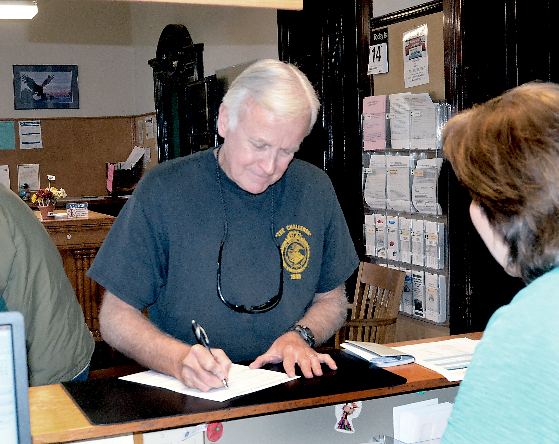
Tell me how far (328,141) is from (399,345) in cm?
237

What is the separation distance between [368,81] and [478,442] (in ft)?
10.7

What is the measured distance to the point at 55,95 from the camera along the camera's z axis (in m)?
8.63

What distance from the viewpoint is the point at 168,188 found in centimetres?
175

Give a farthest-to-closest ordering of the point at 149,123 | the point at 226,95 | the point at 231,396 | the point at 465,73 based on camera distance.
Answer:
the point at 149,123
the point at 465,73
the point at 226,95
the point at 231,396

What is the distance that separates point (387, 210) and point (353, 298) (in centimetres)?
61

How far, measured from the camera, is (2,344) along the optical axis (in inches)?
39.9

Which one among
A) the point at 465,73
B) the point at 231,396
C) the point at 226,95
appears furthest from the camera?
the point at 465,73

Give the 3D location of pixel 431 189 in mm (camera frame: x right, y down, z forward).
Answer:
(825, -177, 3383)

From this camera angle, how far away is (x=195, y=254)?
5.68 feet

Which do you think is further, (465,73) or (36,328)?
(465,73)

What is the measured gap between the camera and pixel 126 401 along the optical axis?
1364mm

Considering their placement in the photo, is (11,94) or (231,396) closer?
(231,396)

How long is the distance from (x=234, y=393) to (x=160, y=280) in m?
0.47

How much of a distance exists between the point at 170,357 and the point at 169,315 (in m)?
0.25

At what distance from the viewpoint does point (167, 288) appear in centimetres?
175

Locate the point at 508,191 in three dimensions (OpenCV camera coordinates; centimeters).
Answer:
(34, -4, 91)

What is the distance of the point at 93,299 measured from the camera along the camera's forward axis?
5145mm

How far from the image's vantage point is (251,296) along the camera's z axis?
5.77ft

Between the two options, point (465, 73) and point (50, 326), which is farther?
point (465, 73)

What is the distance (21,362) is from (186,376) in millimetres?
473

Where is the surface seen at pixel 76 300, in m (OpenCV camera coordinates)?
(-0.69, 0.27, 2.12)

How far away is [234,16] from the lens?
5938 millimetres
